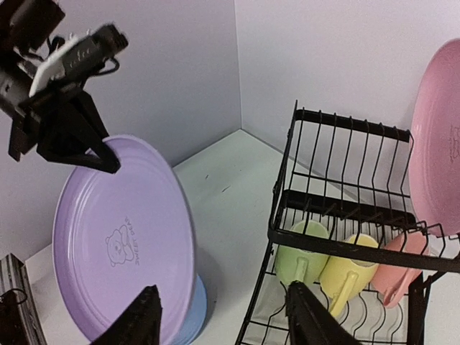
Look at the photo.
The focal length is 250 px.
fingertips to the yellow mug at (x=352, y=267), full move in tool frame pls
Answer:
Right: 0.172 m, down: 0.150 m, forward: 0.136 m.
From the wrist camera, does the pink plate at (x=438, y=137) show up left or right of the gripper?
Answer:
Right.
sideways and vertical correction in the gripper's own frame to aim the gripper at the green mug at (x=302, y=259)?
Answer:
Right: 0.105 m, down: 0.151 m.
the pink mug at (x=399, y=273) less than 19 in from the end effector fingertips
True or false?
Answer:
True.
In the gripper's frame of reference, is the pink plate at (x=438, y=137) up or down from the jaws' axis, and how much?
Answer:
Up: 0.030 m.
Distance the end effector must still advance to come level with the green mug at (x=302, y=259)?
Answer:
About 0.160 m.
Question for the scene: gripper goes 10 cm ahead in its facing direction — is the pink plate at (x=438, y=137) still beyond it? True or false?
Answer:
True.
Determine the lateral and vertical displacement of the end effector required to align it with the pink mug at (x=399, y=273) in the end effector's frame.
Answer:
Right: 0.264 m, down: 0.174 m.
